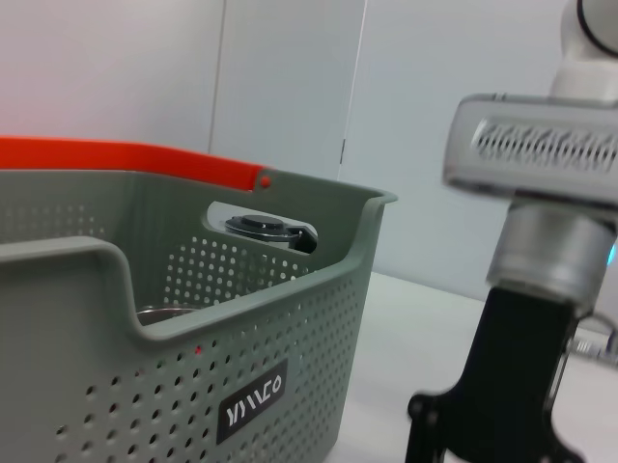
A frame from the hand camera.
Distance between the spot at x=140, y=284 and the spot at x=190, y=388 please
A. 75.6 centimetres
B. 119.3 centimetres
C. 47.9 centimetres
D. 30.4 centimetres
D
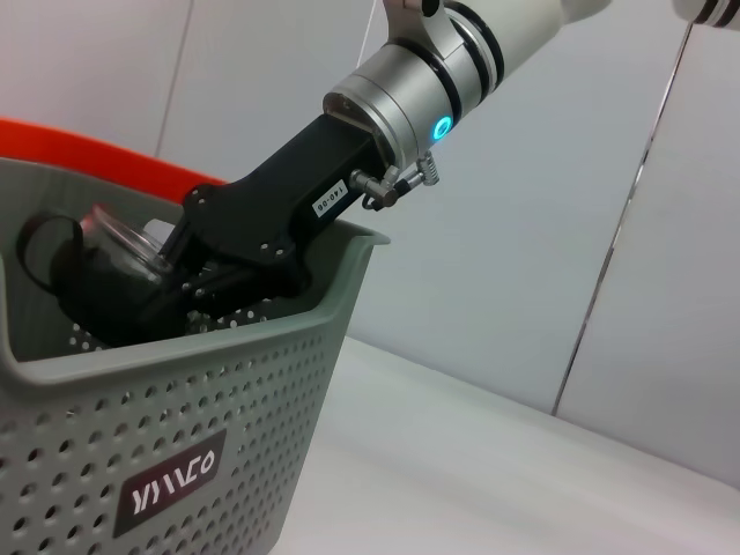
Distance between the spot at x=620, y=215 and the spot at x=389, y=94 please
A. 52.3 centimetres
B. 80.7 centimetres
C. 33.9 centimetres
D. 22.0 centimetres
A
